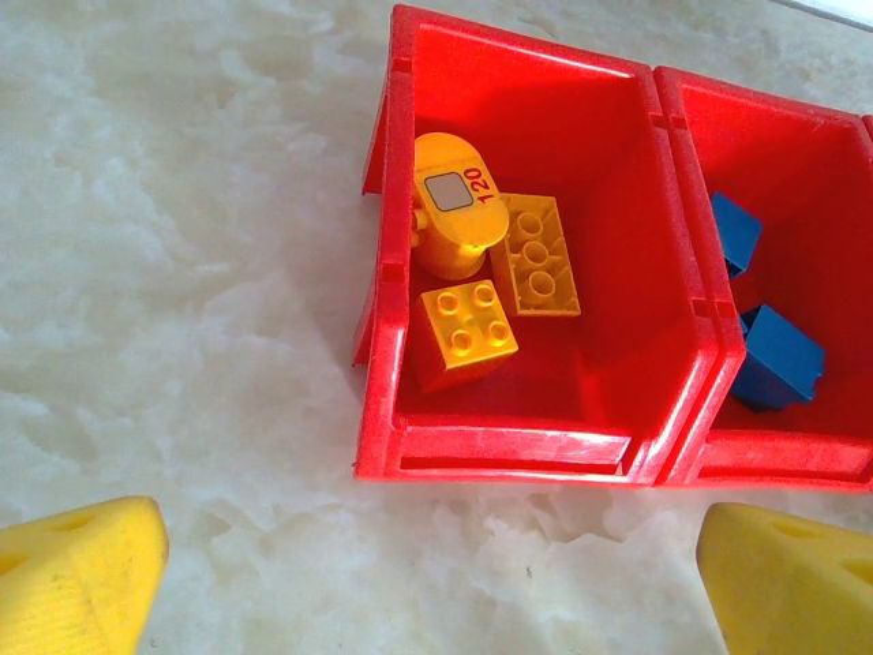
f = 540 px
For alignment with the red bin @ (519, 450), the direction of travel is right.
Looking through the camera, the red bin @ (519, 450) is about 197 mm away.
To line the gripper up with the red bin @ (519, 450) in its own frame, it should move 32 mm to the right and 54 mm down.
